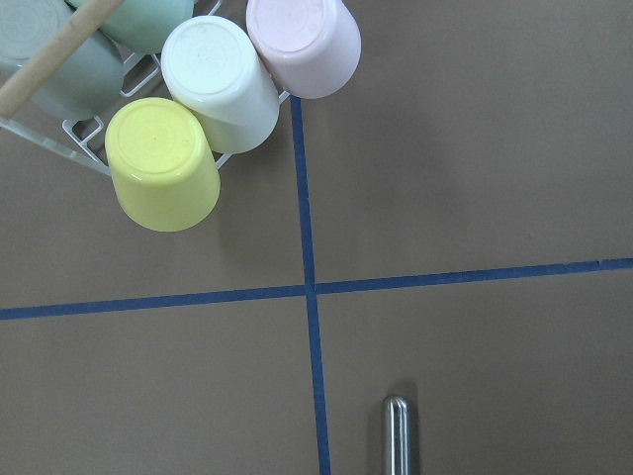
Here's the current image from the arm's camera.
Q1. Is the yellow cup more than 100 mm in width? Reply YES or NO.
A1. NO

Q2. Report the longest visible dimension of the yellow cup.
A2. about 95 mm

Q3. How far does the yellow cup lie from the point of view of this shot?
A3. about 273 mm

